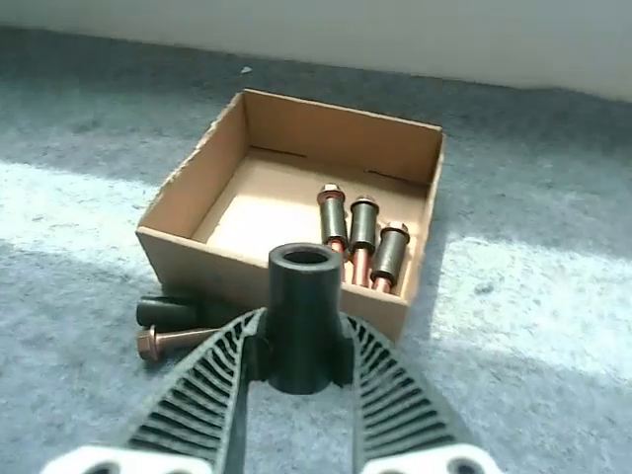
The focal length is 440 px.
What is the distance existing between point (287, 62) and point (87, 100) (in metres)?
0.200

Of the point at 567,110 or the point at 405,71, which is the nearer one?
the point at 567,110

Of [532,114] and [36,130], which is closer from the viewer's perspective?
[36,130]

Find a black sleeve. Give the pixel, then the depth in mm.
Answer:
(304, 295), 98 mm

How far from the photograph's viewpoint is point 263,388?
24.2 cm

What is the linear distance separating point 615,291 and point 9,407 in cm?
36.1

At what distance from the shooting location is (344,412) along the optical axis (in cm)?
23.5

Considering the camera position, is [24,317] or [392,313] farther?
[24,317]

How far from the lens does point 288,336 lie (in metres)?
0.104

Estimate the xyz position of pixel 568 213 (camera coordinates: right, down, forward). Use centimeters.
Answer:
(18.1, -1.8, 33.5)

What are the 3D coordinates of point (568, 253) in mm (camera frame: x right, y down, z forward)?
(167, 11, 310)

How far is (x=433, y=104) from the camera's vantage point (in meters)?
0.429

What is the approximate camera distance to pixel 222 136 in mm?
323

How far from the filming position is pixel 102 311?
0.271 m

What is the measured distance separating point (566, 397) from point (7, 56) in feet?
1.946

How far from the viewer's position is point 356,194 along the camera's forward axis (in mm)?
341

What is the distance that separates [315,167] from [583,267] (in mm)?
206

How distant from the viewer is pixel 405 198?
339 millimetres
